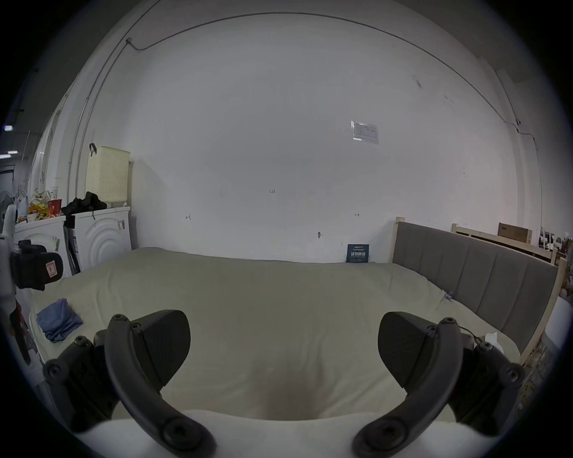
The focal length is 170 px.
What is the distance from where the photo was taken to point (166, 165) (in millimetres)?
1099

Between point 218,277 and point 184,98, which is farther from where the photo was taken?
point 184,98

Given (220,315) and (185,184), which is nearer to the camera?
(220,315)

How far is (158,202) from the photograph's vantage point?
3.755ft

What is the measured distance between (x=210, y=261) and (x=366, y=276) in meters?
0.951

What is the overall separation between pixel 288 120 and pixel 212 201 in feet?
2.638

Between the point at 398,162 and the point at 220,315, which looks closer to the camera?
the point at 220,315

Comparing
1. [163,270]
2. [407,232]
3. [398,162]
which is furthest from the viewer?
[398,162]

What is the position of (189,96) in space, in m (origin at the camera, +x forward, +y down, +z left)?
(1.004, -1.150, 0.840)

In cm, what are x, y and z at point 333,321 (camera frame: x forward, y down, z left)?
(50.4, 31.2, -15.8)

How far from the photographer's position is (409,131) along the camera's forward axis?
40.93 inches

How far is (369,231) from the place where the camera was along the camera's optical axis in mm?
1170

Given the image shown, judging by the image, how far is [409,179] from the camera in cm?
110.5

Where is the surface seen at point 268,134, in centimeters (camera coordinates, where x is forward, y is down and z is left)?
(107.2, -67.1, 12.8)

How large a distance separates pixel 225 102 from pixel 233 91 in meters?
0.122

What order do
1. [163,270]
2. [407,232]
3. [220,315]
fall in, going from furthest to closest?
[407,232]
[163,270]
[220,315]

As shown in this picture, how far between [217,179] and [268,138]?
18.28 inches

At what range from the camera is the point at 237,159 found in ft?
3.607

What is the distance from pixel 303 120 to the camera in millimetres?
1054

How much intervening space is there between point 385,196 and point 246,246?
109.7cm

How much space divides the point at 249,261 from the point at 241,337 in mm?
677

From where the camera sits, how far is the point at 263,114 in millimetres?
1046

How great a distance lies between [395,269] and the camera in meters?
0.917
